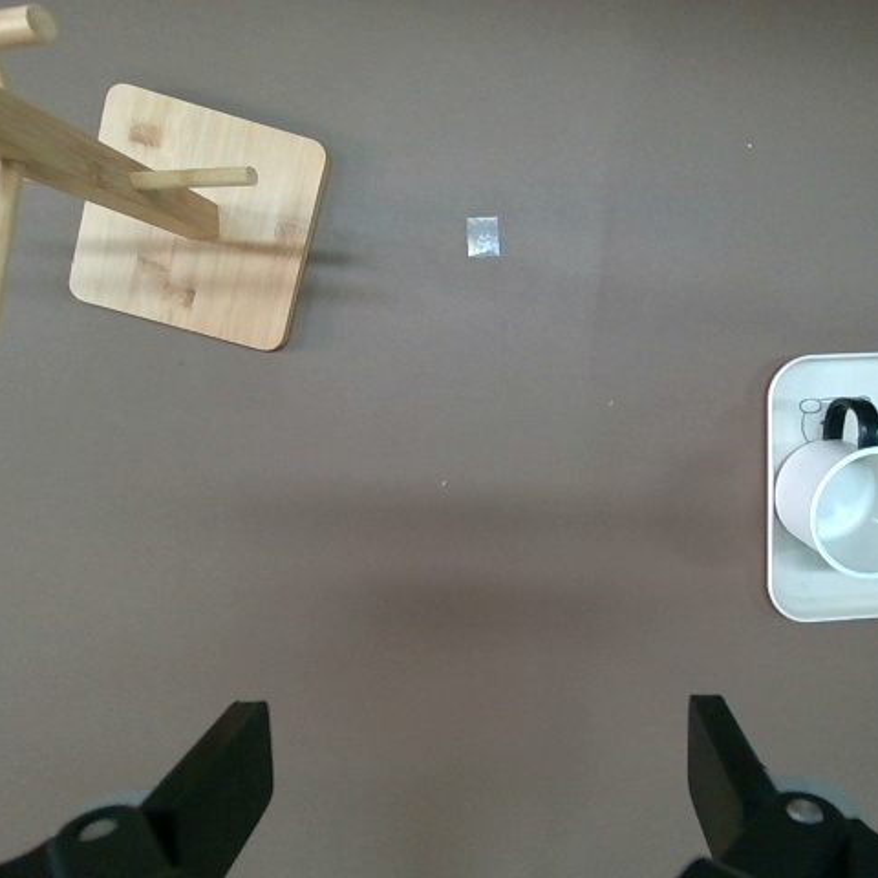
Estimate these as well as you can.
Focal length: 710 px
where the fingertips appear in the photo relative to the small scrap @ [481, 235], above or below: below
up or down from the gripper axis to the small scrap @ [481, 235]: up
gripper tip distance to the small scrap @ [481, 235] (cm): 43.6
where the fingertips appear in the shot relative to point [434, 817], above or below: above
